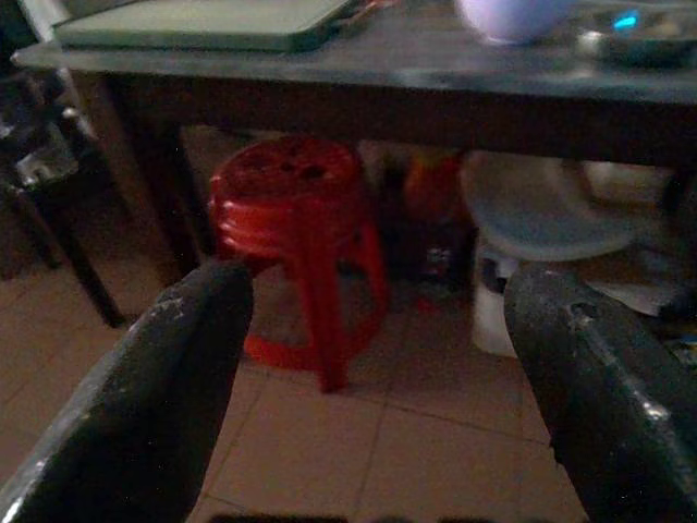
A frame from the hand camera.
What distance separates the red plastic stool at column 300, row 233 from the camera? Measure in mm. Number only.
738
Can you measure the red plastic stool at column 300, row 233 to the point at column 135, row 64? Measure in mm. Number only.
331
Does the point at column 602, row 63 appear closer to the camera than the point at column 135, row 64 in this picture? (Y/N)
Y
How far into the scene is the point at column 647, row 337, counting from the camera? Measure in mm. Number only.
69
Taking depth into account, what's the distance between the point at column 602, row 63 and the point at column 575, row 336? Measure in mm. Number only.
490
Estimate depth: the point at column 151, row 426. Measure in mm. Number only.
59
